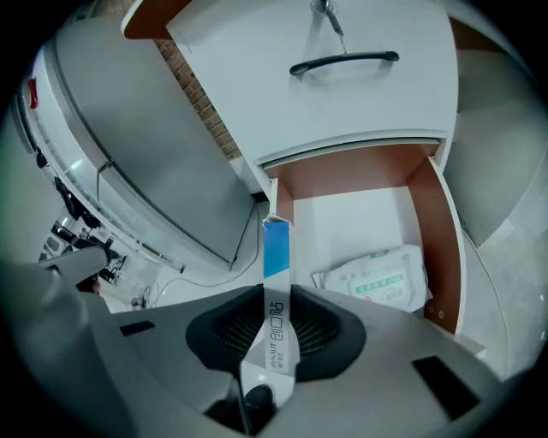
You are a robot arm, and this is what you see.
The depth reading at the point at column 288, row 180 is 0.242 metres.
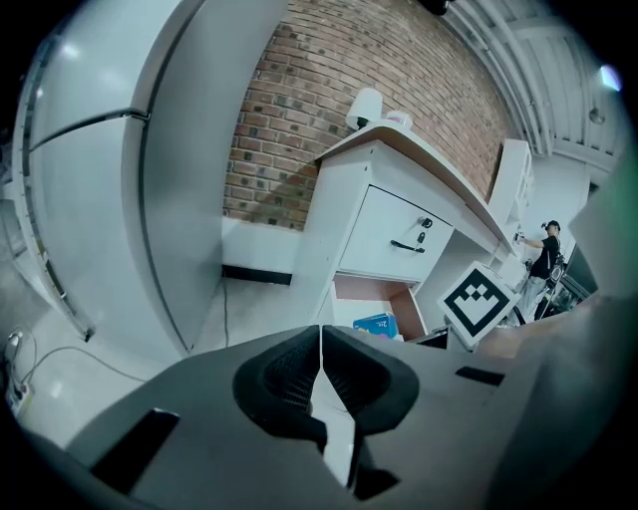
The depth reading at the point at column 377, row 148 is 0.230 metres.
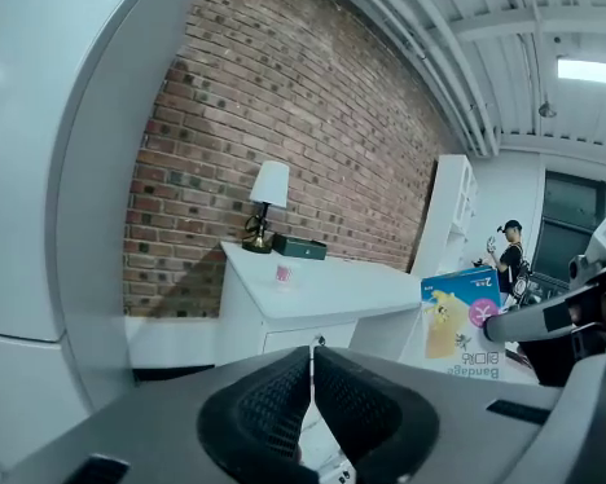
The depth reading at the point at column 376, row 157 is 1.347 metres.
